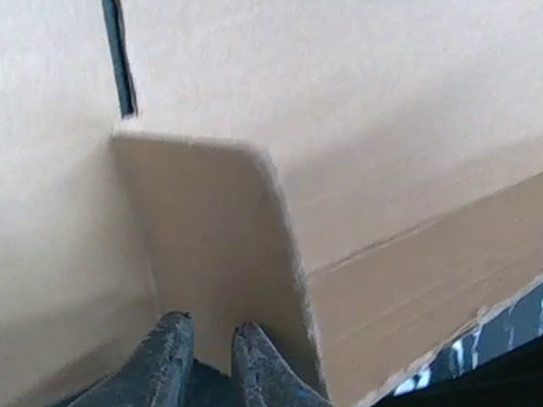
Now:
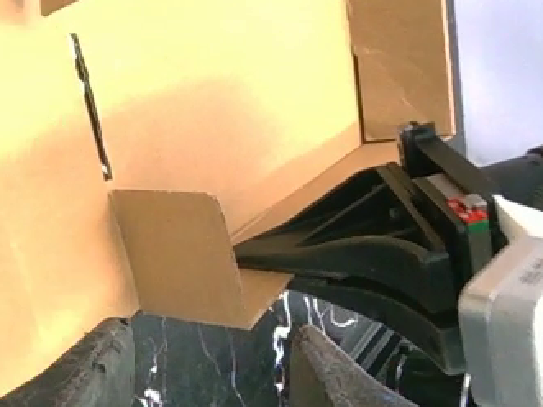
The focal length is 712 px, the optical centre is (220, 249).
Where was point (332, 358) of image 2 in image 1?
on the gripper
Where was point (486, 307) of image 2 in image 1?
out of view
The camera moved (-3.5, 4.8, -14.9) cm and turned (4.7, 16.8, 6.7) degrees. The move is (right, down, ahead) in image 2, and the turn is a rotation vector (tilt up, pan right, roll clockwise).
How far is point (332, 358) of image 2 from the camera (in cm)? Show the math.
Same point in image 1: it moves with the camera, so can't triangulate
Depth by eye ≈ 11.5 cm
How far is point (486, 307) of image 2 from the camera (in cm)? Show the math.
Same point in image 1: out of view, so can't triangulate
Depth by eye ≈ 19.7 cm
